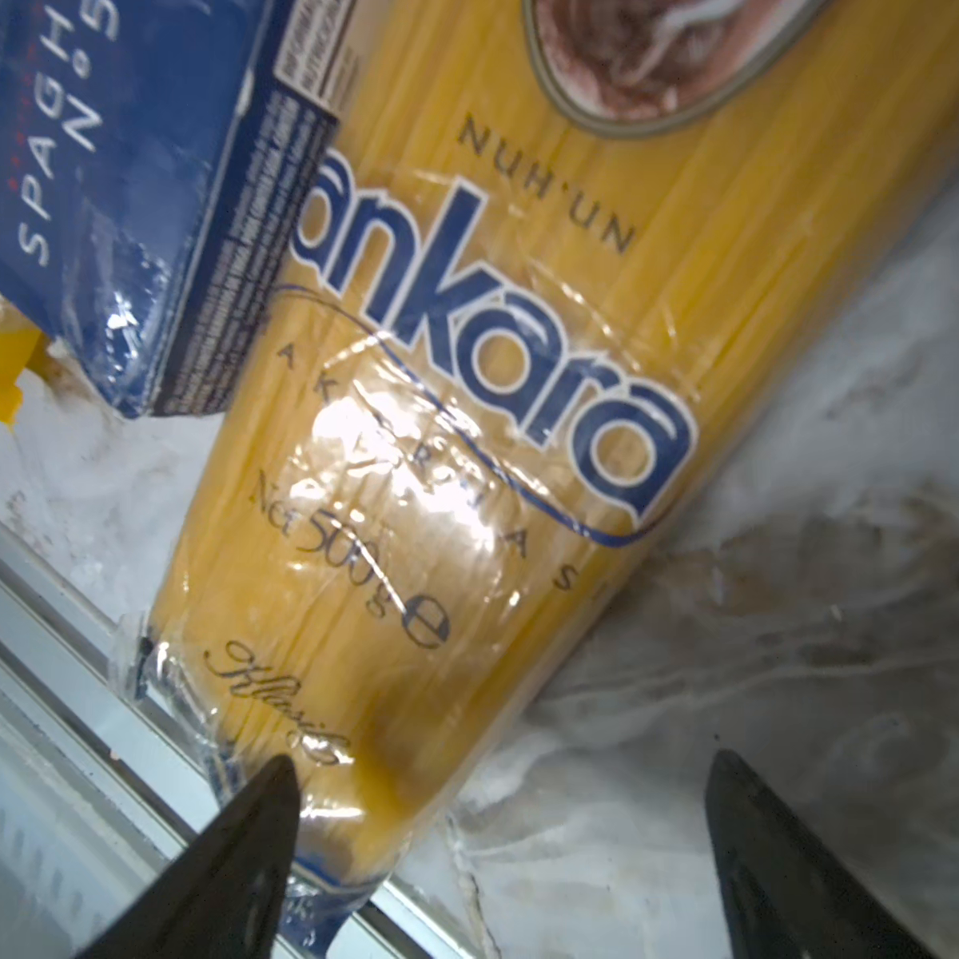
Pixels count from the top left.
Input: How far is the long yellow spaghetti bag near (614, 188) from my fingertips?
Output: 9 centimeters.
